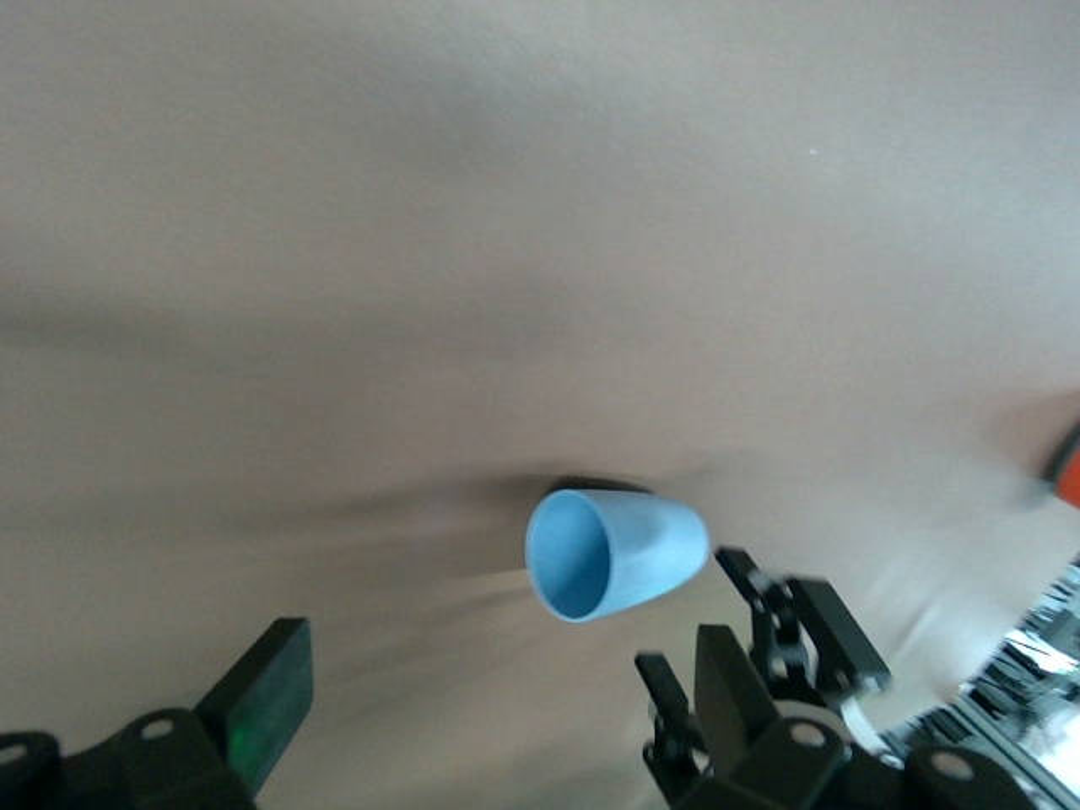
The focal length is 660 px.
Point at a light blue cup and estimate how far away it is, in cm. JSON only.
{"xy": [635, 564], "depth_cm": 36.9}
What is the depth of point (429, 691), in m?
0.460
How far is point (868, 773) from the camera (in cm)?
10.3
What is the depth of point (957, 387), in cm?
62.1
